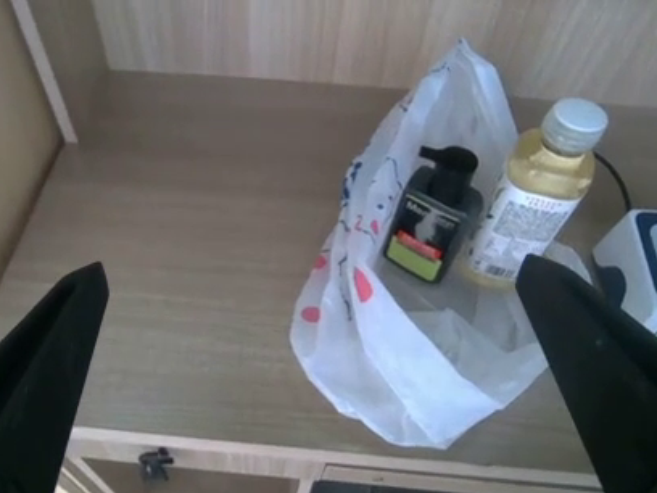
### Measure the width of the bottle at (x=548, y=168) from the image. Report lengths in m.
0.06 metres

